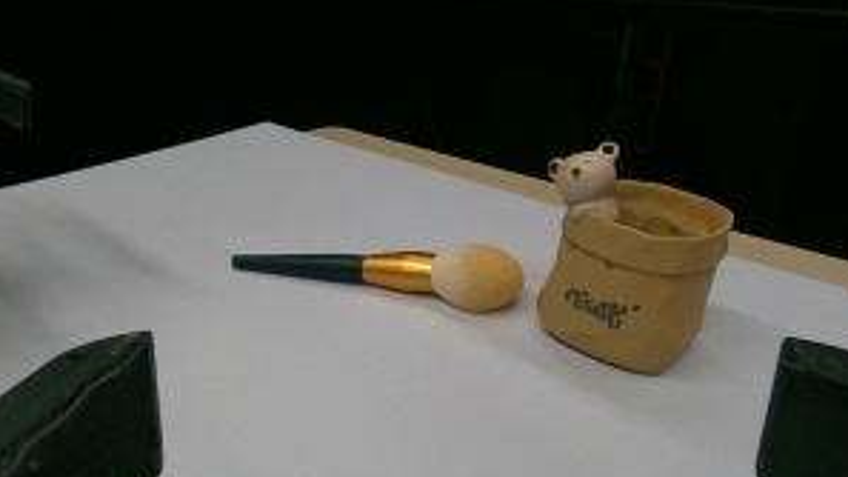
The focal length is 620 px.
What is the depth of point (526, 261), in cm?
42.3
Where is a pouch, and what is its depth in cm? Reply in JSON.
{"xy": [632, 295], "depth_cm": 29.3}
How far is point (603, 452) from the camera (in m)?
0.267
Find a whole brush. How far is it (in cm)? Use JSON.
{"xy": [392, 269], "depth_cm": 37.9}
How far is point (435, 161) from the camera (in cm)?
65.8
